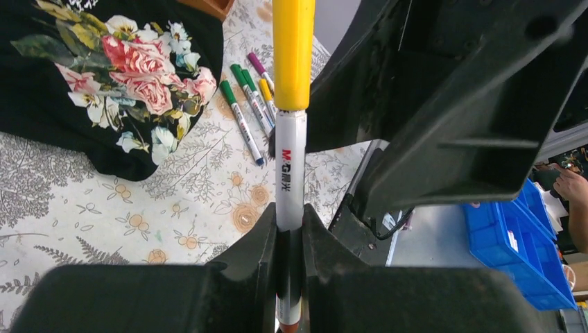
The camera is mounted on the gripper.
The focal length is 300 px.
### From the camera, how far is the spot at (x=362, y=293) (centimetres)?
3.2

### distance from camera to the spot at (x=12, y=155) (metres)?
0.261

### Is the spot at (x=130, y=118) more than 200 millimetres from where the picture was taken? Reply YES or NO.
YES

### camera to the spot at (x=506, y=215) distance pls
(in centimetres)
81.6

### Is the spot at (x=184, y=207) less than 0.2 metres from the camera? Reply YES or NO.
NO

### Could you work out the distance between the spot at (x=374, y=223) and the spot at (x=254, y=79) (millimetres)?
324

